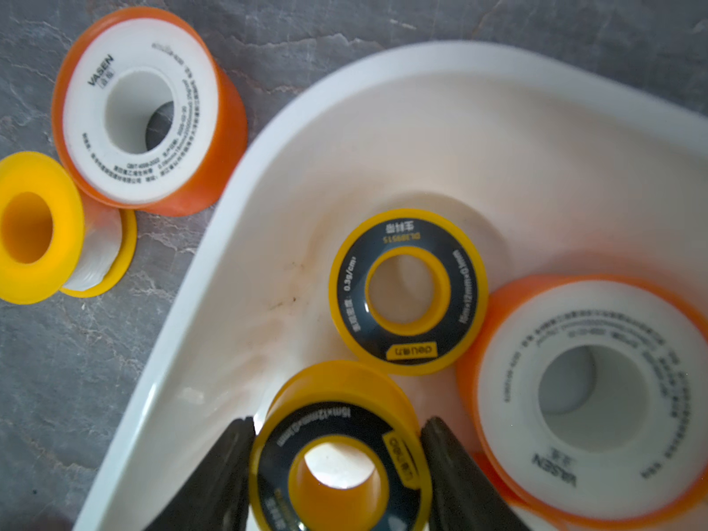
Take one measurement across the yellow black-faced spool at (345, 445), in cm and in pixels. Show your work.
Real size ≈ 4.6 cm
Edges: (253, 445), (420, 445)
Size in the image = 420 - 253 = 167 px
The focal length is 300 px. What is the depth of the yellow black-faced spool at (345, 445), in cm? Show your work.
Depth = focal length · real size / size in the image = 300 · 4.6 / 167 = 8.3 cm
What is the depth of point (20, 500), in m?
0.15
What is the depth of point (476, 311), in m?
0.10
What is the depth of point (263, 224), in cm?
7.5
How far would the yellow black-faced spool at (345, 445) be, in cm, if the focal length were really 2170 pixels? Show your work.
Depth = focal length · real size / size in the image = 2170 · 4.6 / 167 = 59.8 cm
